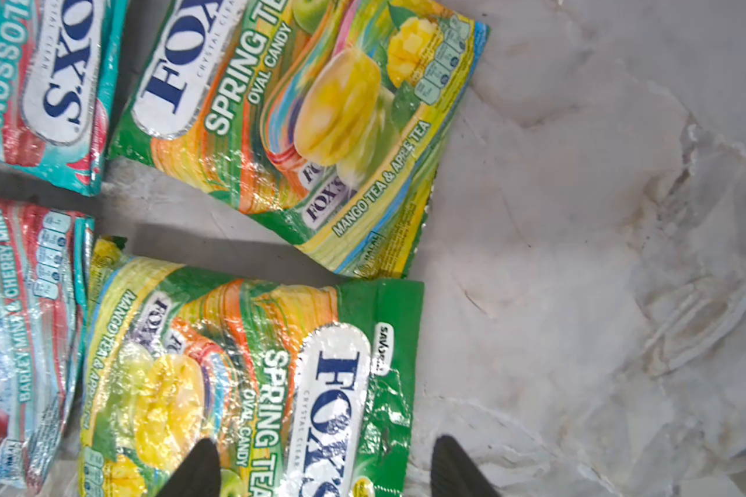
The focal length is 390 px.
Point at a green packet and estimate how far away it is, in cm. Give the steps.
Position in the image: (274, 370)
Opposite edges: (84, 385), (410, 431)
Span in the image = sqrt((410 - 84)^2 + (431 - 385)^2) = 329 px
Physical span ≈ 15.5 cm
Distance from the camera = focal length * physical span / span in the image = 390 * 15.5 / 329 = 18.4 cm
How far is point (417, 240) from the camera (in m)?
0.19
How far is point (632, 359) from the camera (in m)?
0.21
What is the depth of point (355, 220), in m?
0.19
